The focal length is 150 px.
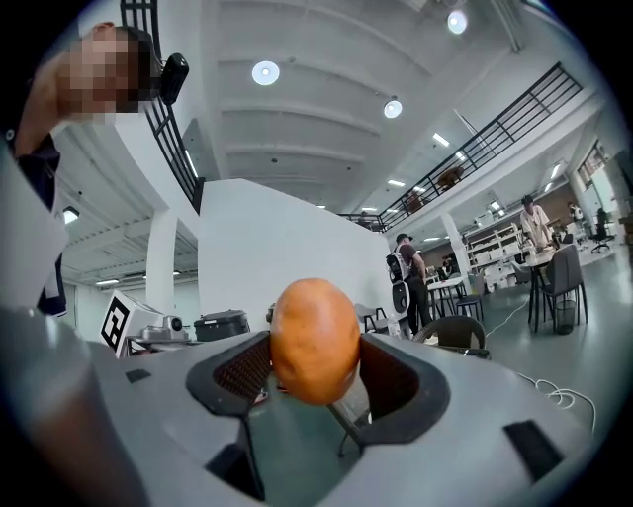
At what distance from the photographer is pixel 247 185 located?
251.9 cm

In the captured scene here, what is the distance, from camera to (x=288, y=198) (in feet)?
8.84

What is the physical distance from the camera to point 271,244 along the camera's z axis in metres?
2.34

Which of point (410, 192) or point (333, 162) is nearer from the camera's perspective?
point (410, 192)

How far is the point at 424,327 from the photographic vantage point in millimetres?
935

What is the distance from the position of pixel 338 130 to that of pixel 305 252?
4.55 m

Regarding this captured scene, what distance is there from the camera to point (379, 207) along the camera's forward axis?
26.483 feet

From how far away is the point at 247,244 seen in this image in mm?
2221

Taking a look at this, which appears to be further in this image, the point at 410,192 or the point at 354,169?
the point at 354,169

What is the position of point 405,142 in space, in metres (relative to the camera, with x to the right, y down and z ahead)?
(2.903, -3.825, 3.761)

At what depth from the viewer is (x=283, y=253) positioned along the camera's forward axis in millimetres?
2373

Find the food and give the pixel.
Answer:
(315, 340)

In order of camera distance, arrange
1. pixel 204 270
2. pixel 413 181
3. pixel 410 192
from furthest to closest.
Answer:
1. pixel 413 181
2. pixel 410 192
3. pixel 204 270

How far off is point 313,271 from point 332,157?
16.134 ft

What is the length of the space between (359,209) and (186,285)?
8097 mm

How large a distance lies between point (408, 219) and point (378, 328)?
3.73 m

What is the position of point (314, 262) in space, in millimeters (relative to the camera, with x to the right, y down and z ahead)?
(-48, 81, 2519)

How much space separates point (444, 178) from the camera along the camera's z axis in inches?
123.91
